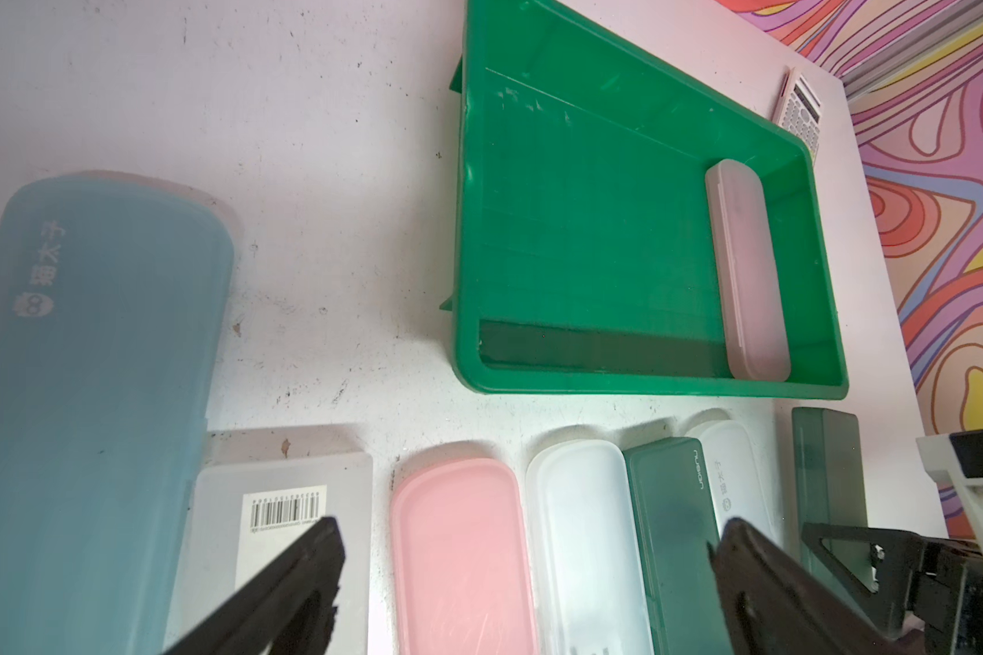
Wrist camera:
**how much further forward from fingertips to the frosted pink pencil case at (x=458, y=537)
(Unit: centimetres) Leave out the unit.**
8.2

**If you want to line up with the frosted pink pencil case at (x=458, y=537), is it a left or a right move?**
left

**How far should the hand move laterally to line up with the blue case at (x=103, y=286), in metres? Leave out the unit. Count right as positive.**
-0.179

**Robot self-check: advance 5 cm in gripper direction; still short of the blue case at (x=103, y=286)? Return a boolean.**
True

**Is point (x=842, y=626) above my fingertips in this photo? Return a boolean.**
False

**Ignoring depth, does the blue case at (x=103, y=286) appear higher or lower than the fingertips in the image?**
Higher

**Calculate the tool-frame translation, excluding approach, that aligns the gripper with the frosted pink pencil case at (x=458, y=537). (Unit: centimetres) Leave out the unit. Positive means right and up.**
(-3.9, -11.4)

